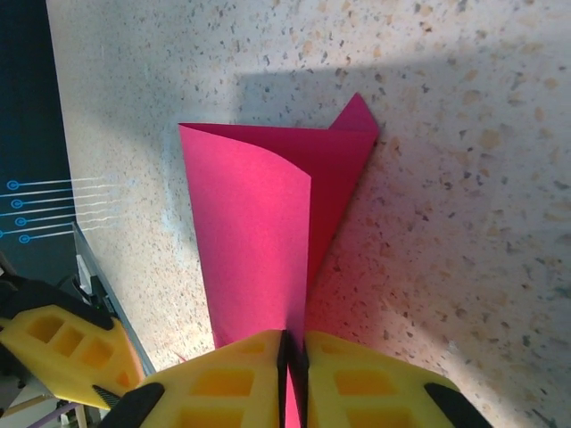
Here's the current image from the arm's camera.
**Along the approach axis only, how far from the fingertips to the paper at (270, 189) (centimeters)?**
2.0 cm or so.

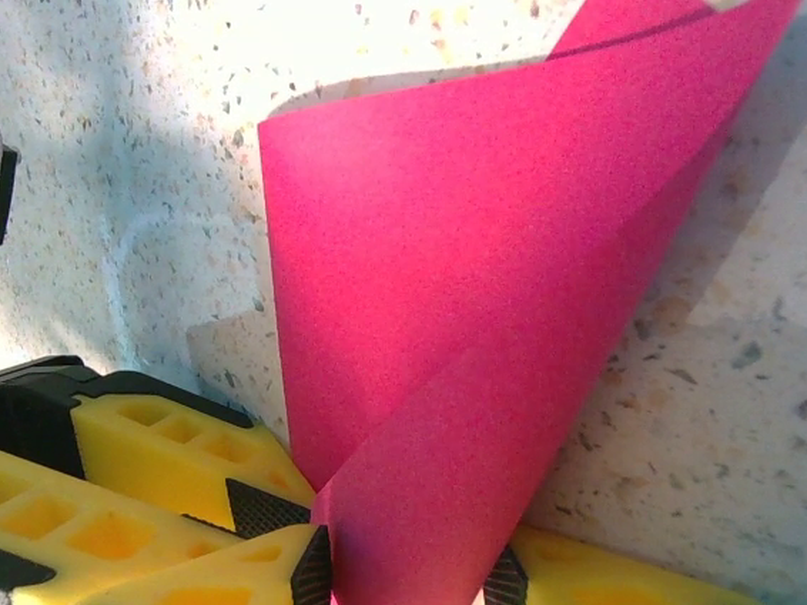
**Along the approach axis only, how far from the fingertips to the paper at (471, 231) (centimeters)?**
0.9 cm or so.

